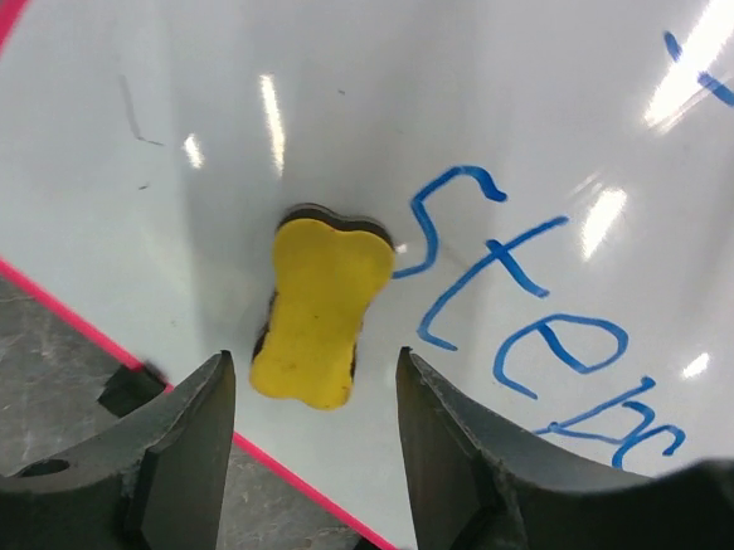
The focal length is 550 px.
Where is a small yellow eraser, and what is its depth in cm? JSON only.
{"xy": [334, 254], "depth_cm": 17.0}
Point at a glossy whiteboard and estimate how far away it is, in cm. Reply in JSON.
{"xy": [593, 151], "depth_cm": 16.1}
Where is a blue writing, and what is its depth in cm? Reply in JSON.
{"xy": [542, 326], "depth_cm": 19.3}
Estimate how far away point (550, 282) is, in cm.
18.4
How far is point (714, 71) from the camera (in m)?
0.147
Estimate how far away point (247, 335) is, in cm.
20.9
